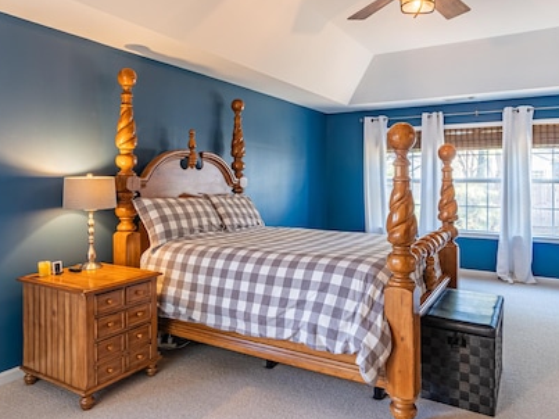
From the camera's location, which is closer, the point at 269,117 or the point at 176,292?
the point at 176,292

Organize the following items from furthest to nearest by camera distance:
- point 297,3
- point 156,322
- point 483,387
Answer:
point 297,3 → point 156,322 → point 483,387

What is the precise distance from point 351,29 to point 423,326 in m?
3.17

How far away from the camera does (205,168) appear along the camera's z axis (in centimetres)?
419

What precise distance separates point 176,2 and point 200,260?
5.84ft

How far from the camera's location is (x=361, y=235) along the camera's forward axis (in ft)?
12.5

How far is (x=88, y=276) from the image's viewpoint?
269cm

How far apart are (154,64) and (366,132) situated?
354 cm

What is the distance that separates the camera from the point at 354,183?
21.9 feet

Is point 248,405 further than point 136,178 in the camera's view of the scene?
No

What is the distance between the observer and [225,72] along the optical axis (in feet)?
13.8

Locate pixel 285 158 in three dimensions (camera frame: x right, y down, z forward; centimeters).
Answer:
(7, -67, 575)

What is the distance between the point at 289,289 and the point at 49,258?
171 centimetres

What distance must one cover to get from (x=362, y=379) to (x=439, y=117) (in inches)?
175

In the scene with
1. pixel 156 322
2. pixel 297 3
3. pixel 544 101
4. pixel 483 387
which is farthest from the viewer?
pixel 544 101

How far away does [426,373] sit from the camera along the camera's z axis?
2.58m

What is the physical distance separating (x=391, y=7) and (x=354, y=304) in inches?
111

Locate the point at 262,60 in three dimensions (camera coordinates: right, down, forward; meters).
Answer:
(-0.16, -1.41, 4.11)

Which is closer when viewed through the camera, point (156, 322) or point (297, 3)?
point (156, 322)

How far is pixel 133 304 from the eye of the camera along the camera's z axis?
2688mm

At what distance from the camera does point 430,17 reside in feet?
13.4

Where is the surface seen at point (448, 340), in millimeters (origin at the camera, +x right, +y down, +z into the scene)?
(959, 744, 2493)

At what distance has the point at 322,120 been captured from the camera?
265 inches
